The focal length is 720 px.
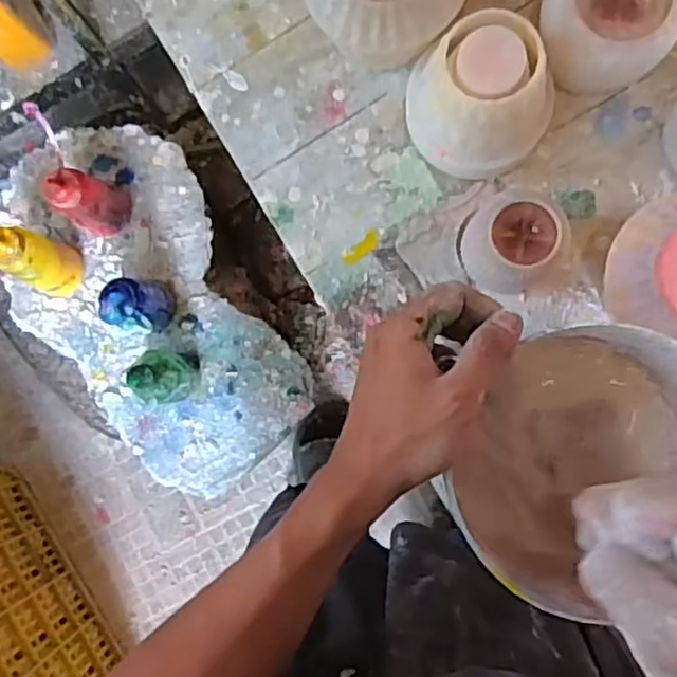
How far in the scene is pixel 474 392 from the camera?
0.36 meters

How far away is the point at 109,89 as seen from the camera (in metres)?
1.41

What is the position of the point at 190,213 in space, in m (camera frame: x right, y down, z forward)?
(-0.212, -0.180, 1.026)

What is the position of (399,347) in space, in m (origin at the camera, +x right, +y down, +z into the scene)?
(0.032, 0.005, 0.377)

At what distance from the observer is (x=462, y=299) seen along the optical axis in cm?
40.1

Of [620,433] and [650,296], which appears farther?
[650,296]

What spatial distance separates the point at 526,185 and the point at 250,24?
0.29m

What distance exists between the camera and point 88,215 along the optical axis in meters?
0.90

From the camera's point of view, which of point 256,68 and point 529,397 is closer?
point 529,397

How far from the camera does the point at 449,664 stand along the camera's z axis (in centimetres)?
40.3

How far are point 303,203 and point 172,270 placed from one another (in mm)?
433

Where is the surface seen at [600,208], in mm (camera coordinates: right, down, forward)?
(223, -111, 624)

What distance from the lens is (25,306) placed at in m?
1.03

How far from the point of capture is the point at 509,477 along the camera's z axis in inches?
19.21

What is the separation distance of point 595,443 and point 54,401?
3.855 ft

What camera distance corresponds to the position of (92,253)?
102.1cm

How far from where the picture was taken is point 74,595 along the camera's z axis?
1.33 meters

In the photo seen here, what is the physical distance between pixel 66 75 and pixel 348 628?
0.99 meters

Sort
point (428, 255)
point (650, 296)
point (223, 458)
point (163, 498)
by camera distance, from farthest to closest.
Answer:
point (163, 498) → point (223, 458) → point (428, 255) → point (650, 296)

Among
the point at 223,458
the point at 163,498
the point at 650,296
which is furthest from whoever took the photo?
the point at 163,498

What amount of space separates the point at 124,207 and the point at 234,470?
0.40 m

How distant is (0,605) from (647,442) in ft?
3.43

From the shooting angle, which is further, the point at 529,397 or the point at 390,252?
the point at 390,252
